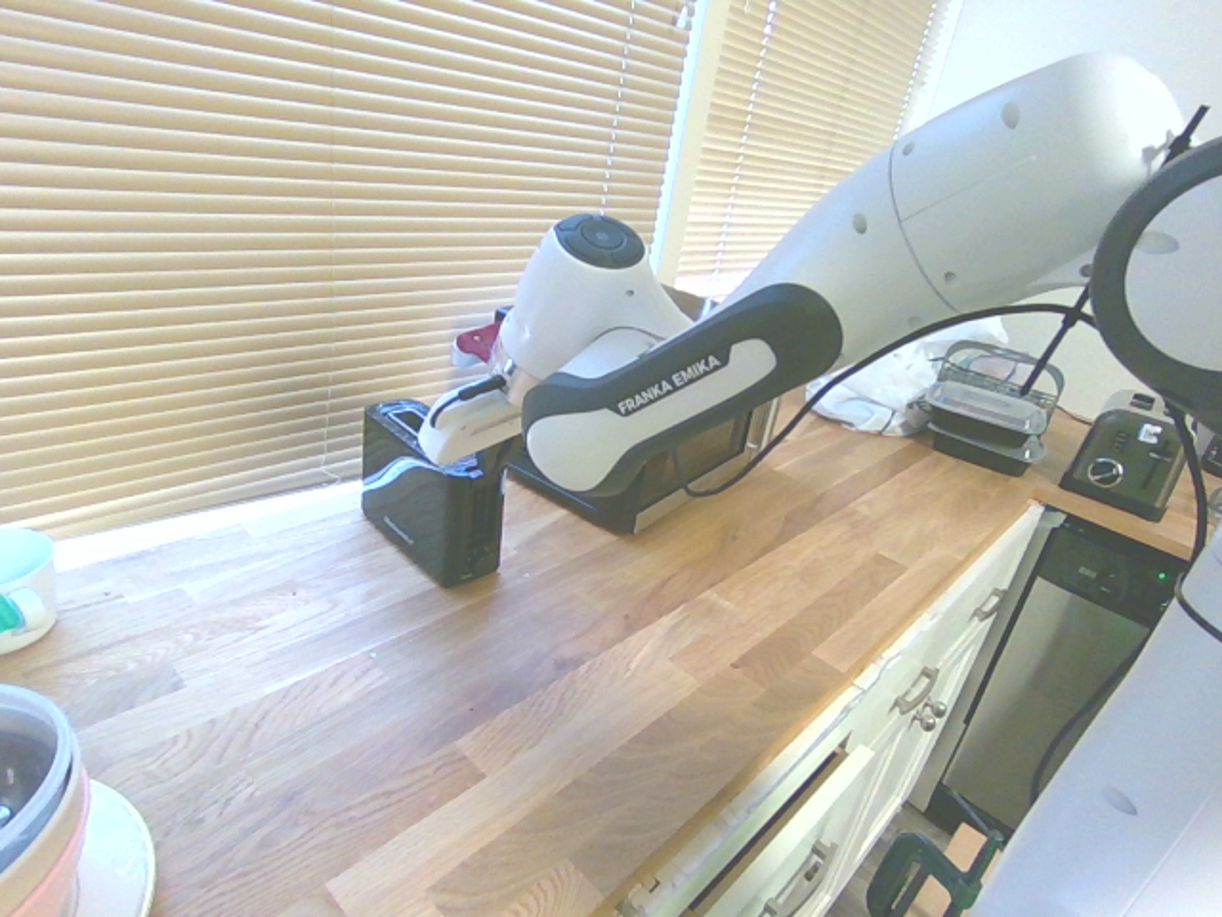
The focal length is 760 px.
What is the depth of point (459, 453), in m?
0.704
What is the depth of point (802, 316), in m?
0.418
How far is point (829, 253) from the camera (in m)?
0.418
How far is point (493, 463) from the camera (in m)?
0.804
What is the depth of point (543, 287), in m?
0.578
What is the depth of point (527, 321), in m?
0.606
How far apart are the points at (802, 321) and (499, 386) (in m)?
0.321
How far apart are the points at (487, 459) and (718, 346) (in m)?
0.401
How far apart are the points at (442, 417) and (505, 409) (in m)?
0.059
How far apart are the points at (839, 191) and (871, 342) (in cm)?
8.6
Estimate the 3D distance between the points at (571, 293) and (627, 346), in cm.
5.7
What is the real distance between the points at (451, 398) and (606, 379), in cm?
18.8
